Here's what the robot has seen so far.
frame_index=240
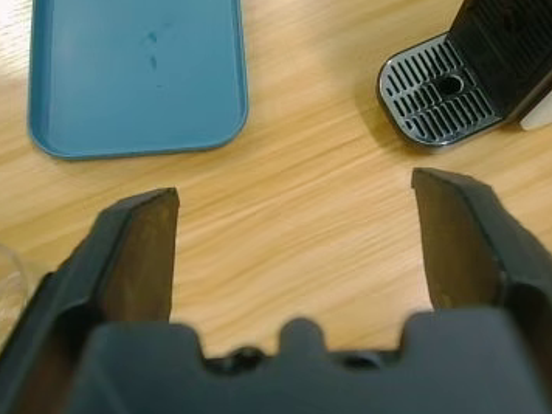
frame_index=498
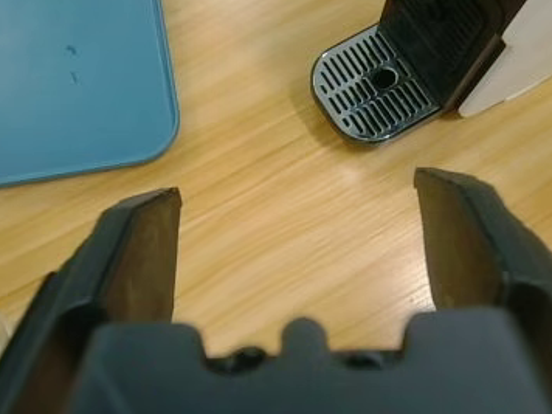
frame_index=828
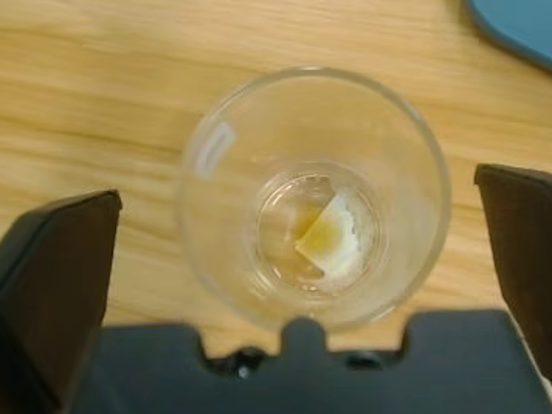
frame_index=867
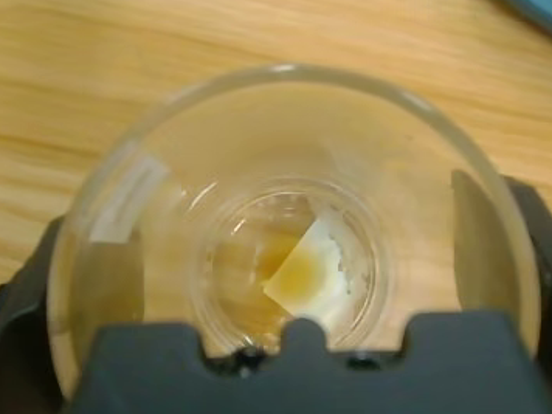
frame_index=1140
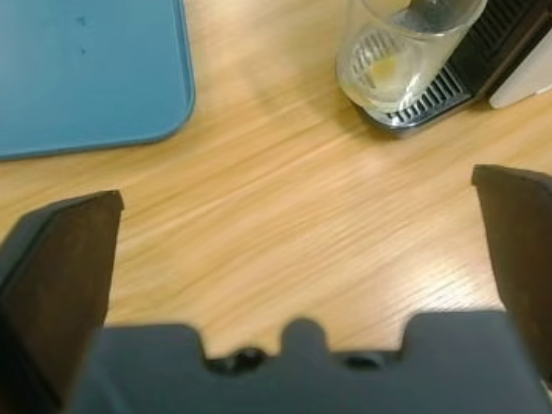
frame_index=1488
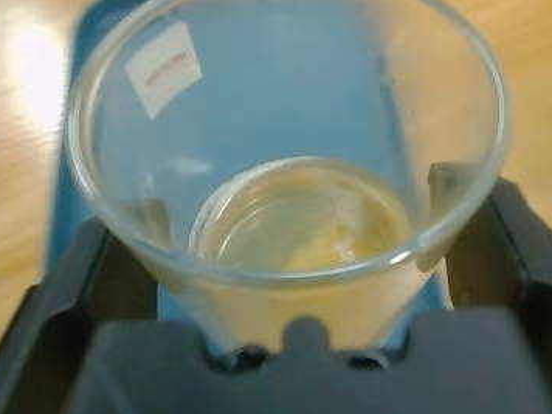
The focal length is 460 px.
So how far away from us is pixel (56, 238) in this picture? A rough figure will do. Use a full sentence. Seen from the camera, pixel (56, 238) lies at a depth of 21 centimeters.
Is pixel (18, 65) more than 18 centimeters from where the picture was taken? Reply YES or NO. YES
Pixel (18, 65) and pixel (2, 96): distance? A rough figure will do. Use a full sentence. The actual distance between pixel (18, 65) and pixel (2, 96) is close to 2 centimeters.
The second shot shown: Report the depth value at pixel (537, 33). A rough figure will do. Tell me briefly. The distance between the lens and pixel (537, 33) is 25 centimeters.
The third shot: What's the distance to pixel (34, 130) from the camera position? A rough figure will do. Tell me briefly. The camera sees pixel (34, 130) at a depth of 22 centimeters.
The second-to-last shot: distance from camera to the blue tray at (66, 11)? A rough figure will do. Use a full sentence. From the lens, the blue tray at (66, 11) is about 35 centimeters away.
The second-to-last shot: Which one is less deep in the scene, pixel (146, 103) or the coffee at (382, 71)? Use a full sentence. Comparing pixel (146, 103) with the coffee at (382, 71), the nearer to the camera is the coffee at (382, 71).
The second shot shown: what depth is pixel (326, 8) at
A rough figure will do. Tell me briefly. Measured from the camera, pixel (326, 8) is 38 centimeters away.
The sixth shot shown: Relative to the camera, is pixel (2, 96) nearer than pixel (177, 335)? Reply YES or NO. NO
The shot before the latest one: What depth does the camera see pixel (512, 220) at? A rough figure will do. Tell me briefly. The camera sees pixel (512, 220) at a depth of 10 centimeters.
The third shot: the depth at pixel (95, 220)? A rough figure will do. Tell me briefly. The camera is separated from pixel (95, 220) by 11 centimeters.
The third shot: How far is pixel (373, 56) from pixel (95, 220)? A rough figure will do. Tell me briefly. As the crow flies, pixel (373, 56) to pixel (95, 220) is 15 centimeters.
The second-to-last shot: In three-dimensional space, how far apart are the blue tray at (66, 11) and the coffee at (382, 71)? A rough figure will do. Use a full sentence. The segment joining the blue tray at (66, 11) and the coffee at (382, 71) has a length of 24 centimeters.
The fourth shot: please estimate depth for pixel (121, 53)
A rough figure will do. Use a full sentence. Judging by eye, pixel (121, 53) is 16 centimeters from the camera.
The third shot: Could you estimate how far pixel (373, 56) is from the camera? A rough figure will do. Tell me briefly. The camera is separated from pixel (373, 56) by 21 centimeters.
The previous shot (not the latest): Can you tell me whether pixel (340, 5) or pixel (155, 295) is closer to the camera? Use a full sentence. Pixel (340, 5) and pixel (155, 295) differ in depth, and the closer of them is pixel (155, 295).
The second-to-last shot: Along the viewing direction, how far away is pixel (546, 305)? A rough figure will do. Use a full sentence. Seen from the camera, pixel (546, 305) lies at a depth of 9 centimeters.
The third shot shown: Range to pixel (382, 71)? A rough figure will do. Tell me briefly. Along the camera's viewing axis, pixel (382, 71) is 21 centimeters out.
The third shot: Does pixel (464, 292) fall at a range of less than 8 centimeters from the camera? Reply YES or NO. NO
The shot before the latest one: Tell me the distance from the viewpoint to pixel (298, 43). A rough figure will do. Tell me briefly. From the lens, pixel (298, 43) is about 35 centimeters away.
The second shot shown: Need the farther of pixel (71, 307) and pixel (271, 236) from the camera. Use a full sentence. In terms of distance to the camera, between pixel (71, 307) and pixel (271, 236) the larger belongs to pixel (271, 236).
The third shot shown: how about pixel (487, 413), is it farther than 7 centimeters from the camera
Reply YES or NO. NO
